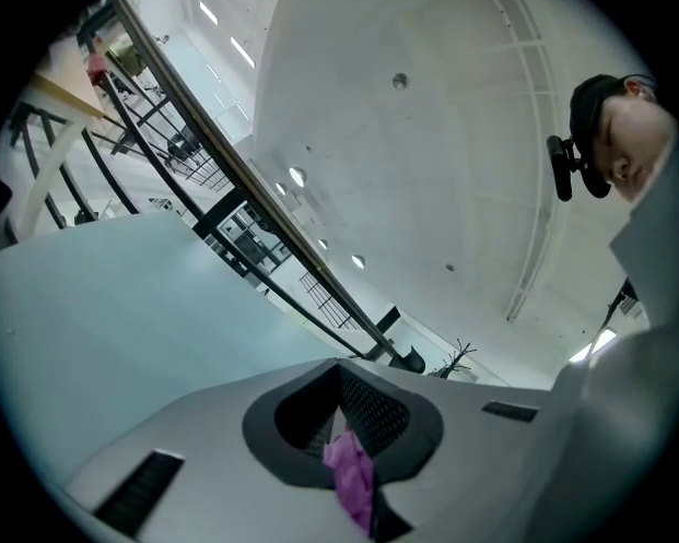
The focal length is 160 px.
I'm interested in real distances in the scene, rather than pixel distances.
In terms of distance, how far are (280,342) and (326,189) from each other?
4.69 meters

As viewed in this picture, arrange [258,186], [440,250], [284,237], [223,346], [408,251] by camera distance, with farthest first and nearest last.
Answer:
1. [408,251]
2. [440,250]
3. [284,237]
4. [258,186]
5. [223,346]

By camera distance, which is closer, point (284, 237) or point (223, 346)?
point (223, 346)

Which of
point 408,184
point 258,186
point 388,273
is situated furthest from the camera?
point 388,273

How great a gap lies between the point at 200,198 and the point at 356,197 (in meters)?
4.27

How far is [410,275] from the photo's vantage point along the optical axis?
454.0cm

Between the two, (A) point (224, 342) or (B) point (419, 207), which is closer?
(A) point (224, 342)

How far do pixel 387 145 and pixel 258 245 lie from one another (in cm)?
628.9

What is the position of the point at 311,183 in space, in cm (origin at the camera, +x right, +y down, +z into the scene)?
(-85.6, -265.3, 458.7)

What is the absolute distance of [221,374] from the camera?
0.18m

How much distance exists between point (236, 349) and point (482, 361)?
4410mm

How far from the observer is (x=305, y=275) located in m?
7.35

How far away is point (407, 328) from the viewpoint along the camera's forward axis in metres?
5.20

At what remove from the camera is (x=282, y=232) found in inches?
24.79

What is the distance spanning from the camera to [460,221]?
2.46 meters

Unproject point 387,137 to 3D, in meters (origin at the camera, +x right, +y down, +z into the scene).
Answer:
(0.799, -2.281, 2.289)

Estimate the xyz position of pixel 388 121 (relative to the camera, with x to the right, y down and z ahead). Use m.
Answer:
(0.769, -2.400, 2.051)

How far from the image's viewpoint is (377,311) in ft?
17.10

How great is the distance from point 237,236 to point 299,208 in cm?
287.6

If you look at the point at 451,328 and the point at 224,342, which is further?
the point at 451,328

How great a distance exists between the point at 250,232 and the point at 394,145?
6258 millimetres

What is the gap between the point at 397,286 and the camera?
16.570 feet

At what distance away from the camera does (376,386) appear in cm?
7.2
